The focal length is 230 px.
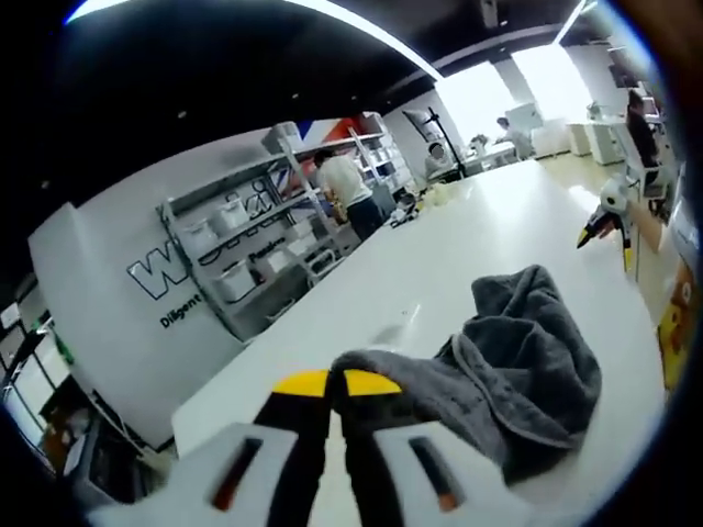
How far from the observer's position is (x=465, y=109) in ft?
13.650

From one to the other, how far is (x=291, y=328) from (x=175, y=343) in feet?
6.824

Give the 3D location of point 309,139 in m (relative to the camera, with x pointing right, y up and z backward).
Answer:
(-0.717, 2.358, -3.988)

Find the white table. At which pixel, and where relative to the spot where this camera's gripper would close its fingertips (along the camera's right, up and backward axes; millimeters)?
[439, 275], offset (283, 10, -525)

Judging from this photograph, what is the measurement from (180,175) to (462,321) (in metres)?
3.205

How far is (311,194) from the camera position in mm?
2719

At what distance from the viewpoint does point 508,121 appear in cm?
331.5

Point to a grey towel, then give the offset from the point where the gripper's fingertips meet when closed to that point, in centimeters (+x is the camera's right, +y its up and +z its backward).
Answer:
(527,362), offset (27.1, -9.9, -11.2)

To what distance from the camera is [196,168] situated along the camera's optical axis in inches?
93.02

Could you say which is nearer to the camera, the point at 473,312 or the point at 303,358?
the point at 473,312

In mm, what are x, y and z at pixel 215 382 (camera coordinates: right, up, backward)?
(-494, -458, -682)

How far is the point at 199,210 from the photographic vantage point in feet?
7.663

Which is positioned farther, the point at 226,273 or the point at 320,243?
the point at 320,243

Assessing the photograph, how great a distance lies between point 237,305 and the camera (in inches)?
75.37

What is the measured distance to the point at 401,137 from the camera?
5.153m

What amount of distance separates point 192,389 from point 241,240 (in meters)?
1.941

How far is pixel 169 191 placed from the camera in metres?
2.107

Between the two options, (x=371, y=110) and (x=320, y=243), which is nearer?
(x=320, y=243)

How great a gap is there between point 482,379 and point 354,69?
447.1 centimetres
